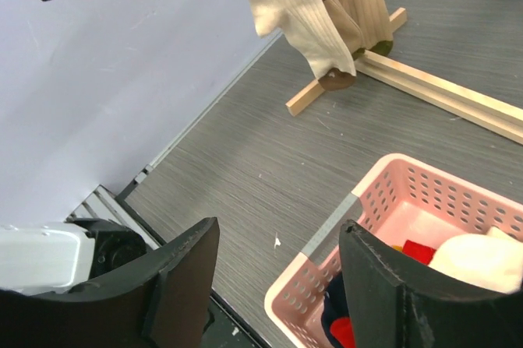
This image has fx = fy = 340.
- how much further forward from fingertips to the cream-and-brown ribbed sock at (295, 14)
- Roughly 33.5 centimetres ahead of the tips.
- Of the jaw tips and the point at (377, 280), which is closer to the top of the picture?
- The jaw tips are closer to the top edge than the point at (377, 280).
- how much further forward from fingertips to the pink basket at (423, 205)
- Roughly 14.7 centimetres ahead of the tips.
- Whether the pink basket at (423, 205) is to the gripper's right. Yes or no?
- Yes
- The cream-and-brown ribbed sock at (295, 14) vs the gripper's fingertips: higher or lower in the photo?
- The cream-and-brown ribbed sock at (295, 14) is higher in the photo.
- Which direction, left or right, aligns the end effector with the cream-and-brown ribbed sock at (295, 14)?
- I'm going with right.
